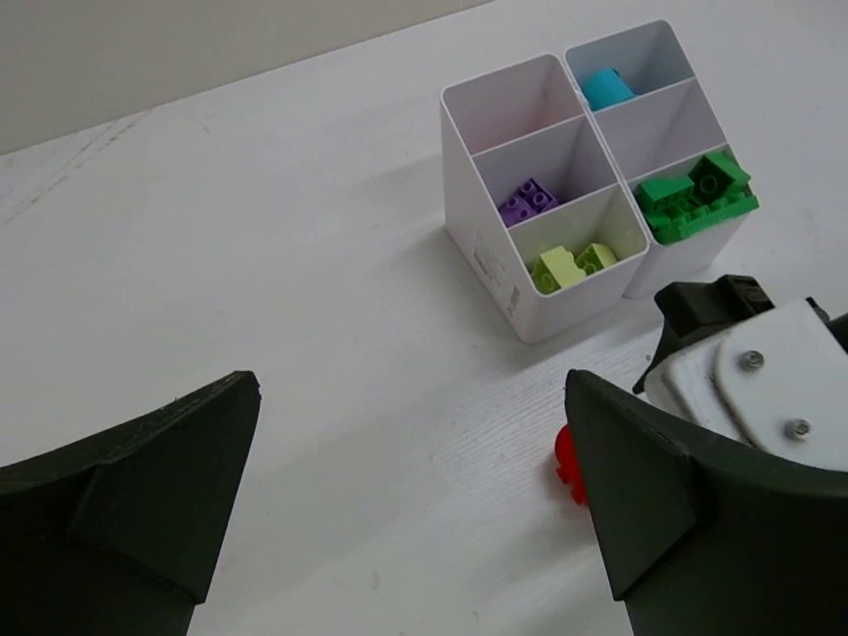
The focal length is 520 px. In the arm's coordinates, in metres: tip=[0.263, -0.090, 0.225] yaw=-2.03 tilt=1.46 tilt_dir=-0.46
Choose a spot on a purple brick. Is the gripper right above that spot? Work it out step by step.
Purple brick: pixel (520, 206)
Going straight down, the gripper lands at: (431, 532)
Error right in the image ≈ 0.071 m
Error up in the image ≈ 0.218 m
Image right, in the arm's axes = (cos(yaw), sin(yaw)) = (cos(-2.03), sin(-2.03)) = (-0.443, -0.896)
Image up, in the arm's axes = (-sin(yaw), cos(yaw)) = (0.896, -0.443)
Move = error right × image right + error up × image up = 0.071 × (-0.443, -0.896) + 0.218 × (0.896, -0.443) = (0.164, -0.160) m
Goal = tip + move = (0.263, -0.090) + (0.164, -0.160) = (0.427, -0.250) m
Distance to move = √(0.164² + (-0.160)²) = 0.229 m
Lined up (within 0.02 m)? 0.229 ≥ 0.02, so no
